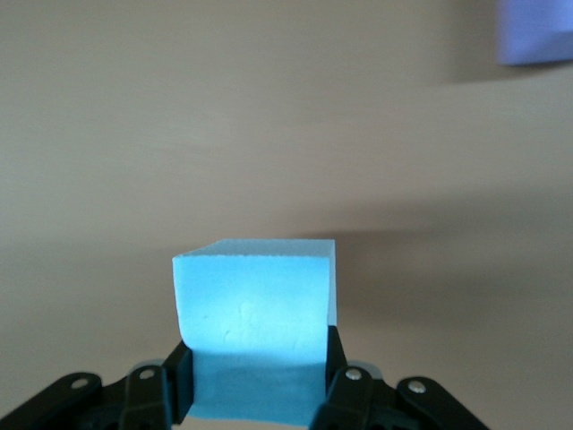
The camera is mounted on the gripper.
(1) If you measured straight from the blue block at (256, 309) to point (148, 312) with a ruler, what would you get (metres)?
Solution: Roughly 0.20 m
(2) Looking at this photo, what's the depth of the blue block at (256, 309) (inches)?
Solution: Roughly 5 in
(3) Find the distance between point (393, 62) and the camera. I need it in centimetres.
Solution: Roughly 24 cm
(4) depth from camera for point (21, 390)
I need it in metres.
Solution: Roughly 0.31 m
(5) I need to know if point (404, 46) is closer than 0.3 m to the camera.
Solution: Yes
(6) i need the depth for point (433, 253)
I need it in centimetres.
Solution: Roughly 26 cm
